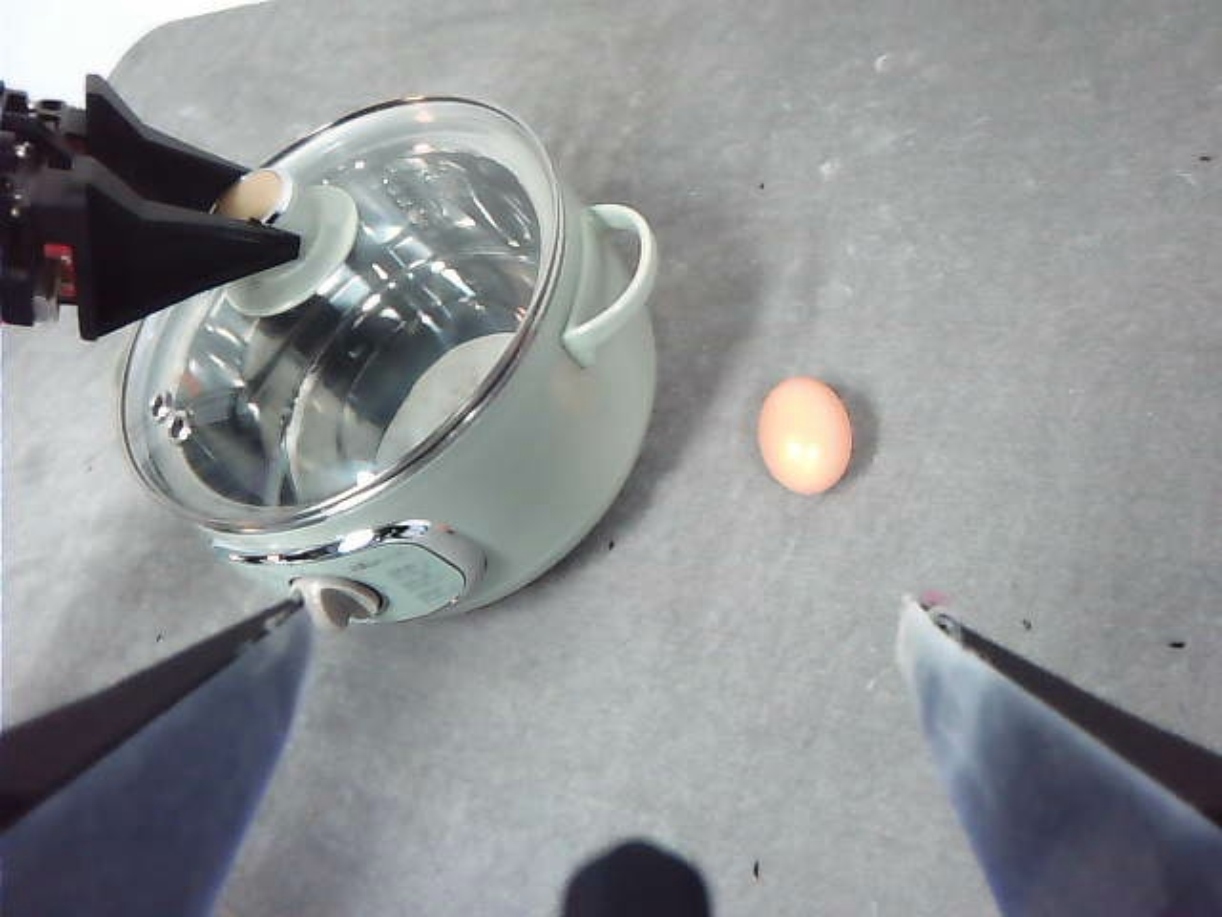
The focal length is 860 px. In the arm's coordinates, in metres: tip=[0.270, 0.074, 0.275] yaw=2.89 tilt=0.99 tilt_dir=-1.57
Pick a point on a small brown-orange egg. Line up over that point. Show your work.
Small brown-orange egg: pixel (804, 419)
Spot straight below the gripper: (849, 863)
Offset right in the image ~ 0.009 m, after correcting for the viewing angle (in raw pixels, the point is left of the landing spot)
Offset up in the image ~ 0.178 m
Image right, in the arm's axes = (cos(yaw), sin(yaw)) = (cos(2.89), sin(2.89)) = (-0.969, 0.249)
Image up, in the arm's axes = (-sin(yaw), cos(yaw)) = (-0.249, -0.969)
Move = offset right * image right + offset up * image up = 0.009 * (-0.969, 0.249) + 0.178 * (-0.249, -0.969) = (-0.053, -0.170) m
Target = tip + move = (0.270, 0.074) + (-0.053, -0.170) = (0.217, -0.096) m
Length of the move = sqrt((-0.053)**2 + (-0.170)**2) = 0.178 m
Lined up to begin with (within 0.02 m)? 0.178 >= 0.02, so no
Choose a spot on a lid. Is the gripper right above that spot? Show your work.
Lid: pixel (273, 409)
Spot straight below the gripper: (849, 863)
Offset right in the image ~ -0.269 m
Offset up in the image ~ 0.222 m
Image right, in the arm's axes = (cos(yaw), sin(yaw)) = (cos(2.89), sin(2.89)) = (-0.969, 0.249)
Image up, in the arm's axes = (-sin(yaw), cos(yaw)) = (-0.249, -0.969)
Move = offset right * image right + offset up * image up = -0.269 * (-0.969, 0.249) + 0.222 * (-0.249, -0.969) = (0.205, -0.282) m
Target = tip + move = (0.270, 0.074) + (0.205, -0.282) = (0.475, -0.208) m
Length of the move = sqrt(0.205**2 + (-0.282)**2) = 0.349 m
Lined up (within 0.02 m)? 0.349 >= 0.02, so no
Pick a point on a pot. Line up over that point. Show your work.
Pot: pixel (396, 419)
Spot straight below the gripper: (849, 863)
Offset right in the image ~ -0.228 m
Offset up in the image ~ 0.242 m
Image right, in the arm's axes = (cos(yaw), sin(yaw)) = (cos(2.89), sin(2.89)) = (-0.969, 0.249)
Image up, in the arm's axes = (-sin(yaw), cos(yaw)) = (-0.249, -0.969)
Move = offset right * image right + offset up * image up = -0.228 * (-0.969, 0.249) + 0.242 * (-0.249, -0.969) = (0.161, -0.291) m
Target = tip + move = (0.270, 0.074) + (0.161, -0.291) = (0.431, -0.217) m
Length of the move = sqrt(0.161**2 + (-0.291)**2) = 0.333 m
Lined up to begin with (within 0.02 m)? 0.333 >= 0.02, so no
